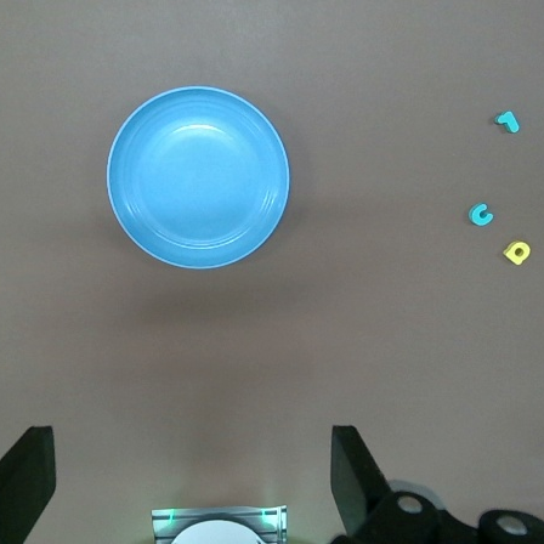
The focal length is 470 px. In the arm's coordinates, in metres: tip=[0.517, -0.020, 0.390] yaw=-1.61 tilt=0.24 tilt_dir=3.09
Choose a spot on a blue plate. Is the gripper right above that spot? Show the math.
Blue plate: at (197, 173)
Where the gripper would land: (214, 201)
Error right in the picture ≈ -0.018 m
Error up in the picture ≈ 0.031 m
Picture right, in the arm's axes = (cos(yaw), sin(yaw)) = (cos(-1.61), sin(-1.61)) = (-0.039, -0.999)
Picture up, in the arm's axes = (-sin(yaw), cos(yaw)) = (0.999, -0.039)
Move = error right × picture right + error up × picture up = -0.018 × (-0.039, -0.999) + 0.031 × (0.999, -0.039) = (0.032, 0.017) m
New position = tip + move = (0.517, -0.020) + (0.032, 0.017) = (0.549, -0.003) m
Distance to move = √(0.032² + 0.017²) = 0.036 m
Lined up (within 0.02 m)? 0.036 ≥ 0.02, so no
